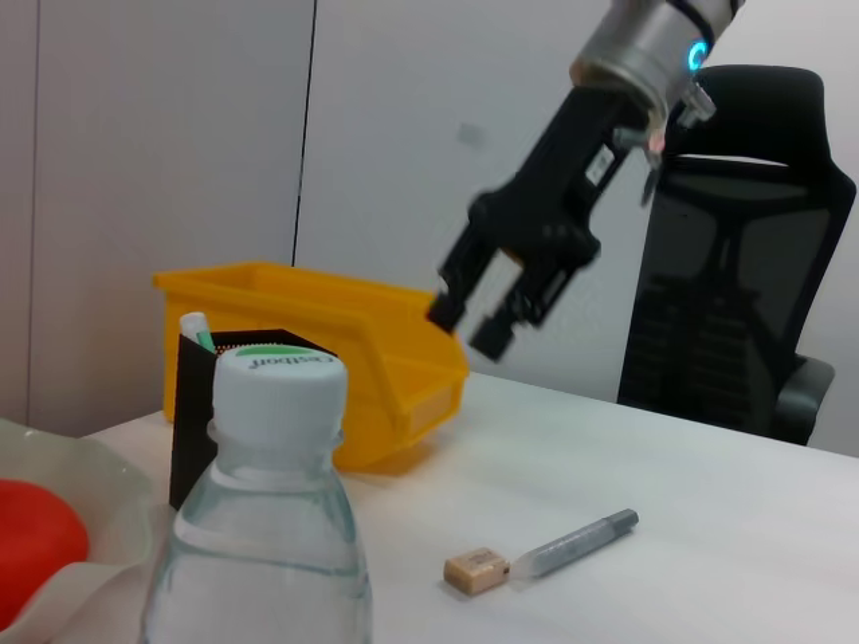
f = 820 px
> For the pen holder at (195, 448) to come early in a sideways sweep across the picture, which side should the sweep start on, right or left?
left
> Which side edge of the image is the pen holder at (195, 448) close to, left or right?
left
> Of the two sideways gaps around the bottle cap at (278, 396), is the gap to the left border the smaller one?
yes
